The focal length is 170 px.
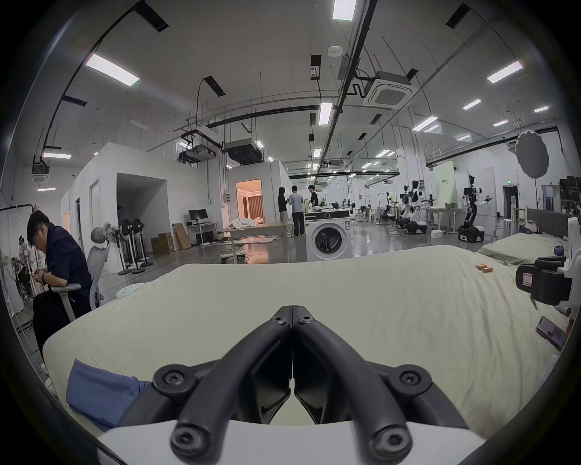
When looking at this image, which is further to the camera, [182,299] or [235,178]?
[235,178]

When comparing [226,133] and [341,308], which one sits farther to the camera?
[226,133]

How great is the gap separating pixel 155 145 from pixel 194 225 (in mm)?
5278

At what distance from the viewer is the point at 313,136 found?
8.189 meters

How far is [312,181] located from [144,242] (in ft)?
25.752

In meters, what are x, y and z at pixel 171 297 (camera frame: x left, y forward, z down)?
(0.522, 0.598, 0.281)

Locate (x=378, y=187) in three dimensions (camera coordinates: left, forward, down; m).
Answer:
(-4.216, 7.384, -2.191)

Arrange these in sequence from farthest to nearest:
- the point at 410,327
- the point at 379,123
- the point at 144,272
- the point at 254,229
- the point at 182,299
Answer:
the point at 379,123 > the point at 144,272 > the point at 254,229 > the point at 182,299 > the point at 410,327

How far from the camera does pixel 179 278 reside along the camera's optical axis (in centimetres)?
81.2

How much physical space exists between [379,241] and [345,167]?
17.089ft

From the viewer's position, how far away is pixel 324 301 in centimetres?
55.2

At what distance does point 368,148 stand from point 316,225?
7.813m

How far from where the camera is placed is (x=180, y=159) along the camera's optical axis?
5.279 metres

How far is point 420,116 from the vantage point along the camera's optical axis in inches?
202.29

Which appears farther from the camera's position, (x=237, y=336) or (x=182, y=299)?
(x=182, y=299)

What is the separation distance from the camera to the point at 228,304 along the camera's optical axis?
56.5 cm

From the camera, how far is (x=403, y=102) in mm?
2582

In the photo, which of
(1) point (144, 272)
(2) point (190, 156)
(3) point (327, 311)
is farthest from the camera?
(2) point (190, 156)

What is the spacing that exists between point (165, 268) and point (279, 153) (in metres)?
7.905

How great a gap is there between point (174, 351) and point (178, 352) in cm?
1.6

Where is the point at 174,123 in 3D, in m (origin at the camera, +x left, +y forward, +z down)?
(5.018, 5.271, -4.703)

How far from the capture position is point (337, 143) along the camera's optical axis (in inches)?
320.54

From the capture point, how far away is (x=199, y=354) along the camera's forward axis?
307mm
